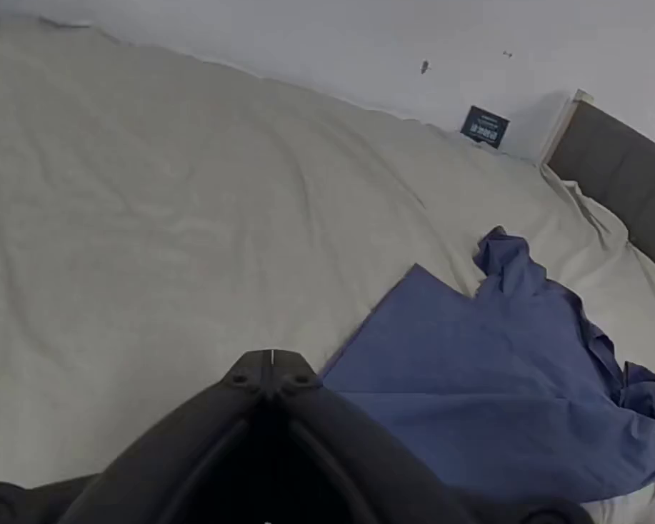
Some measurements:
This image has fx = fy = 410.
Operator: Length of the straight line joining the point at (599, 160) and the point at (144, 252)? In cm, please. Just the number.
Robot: 130.8
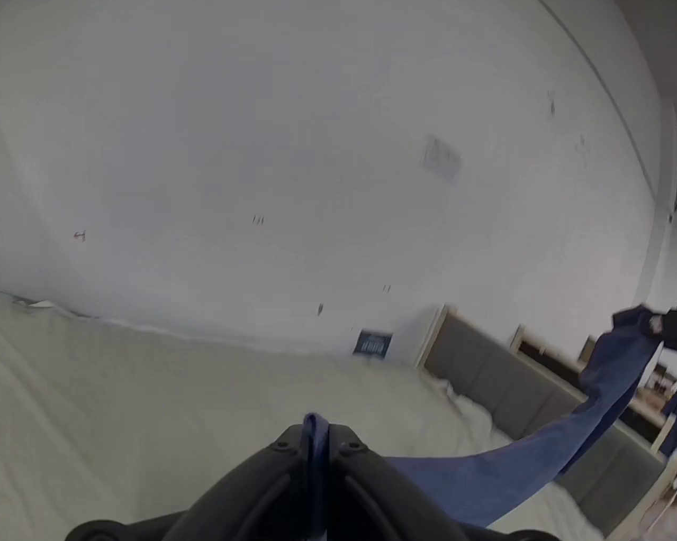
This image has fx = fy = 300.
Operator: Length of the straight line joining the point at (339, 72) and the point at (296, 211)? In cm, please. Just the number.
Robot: 57.1
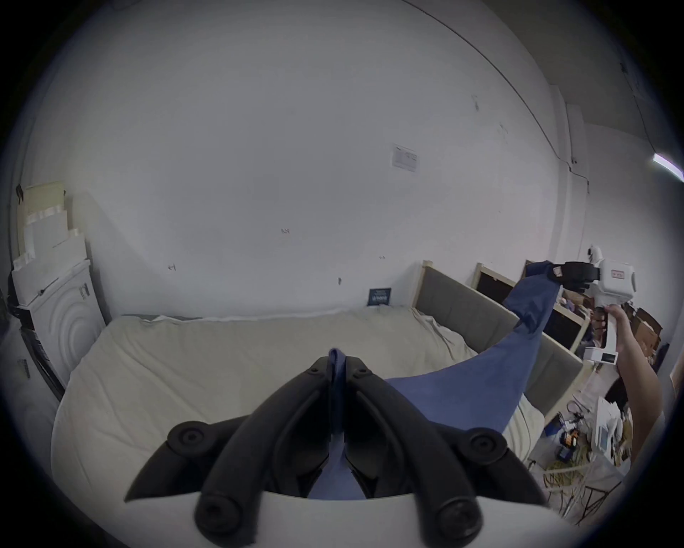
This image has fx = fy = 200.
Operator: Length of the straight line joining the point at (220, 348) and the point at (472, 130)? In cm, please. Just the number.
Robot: 225.2
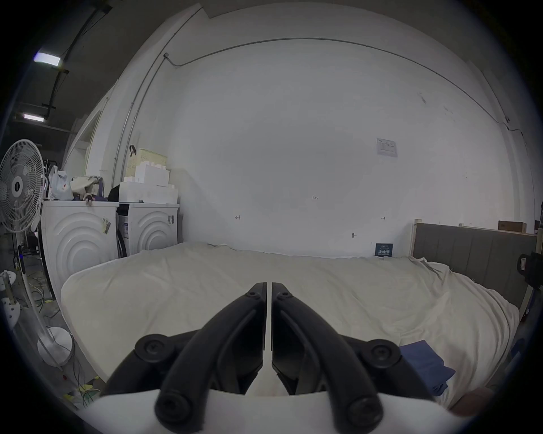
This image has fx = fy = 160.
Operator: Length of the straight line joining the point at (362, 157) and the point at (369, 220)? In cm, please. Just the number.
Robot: 54.1
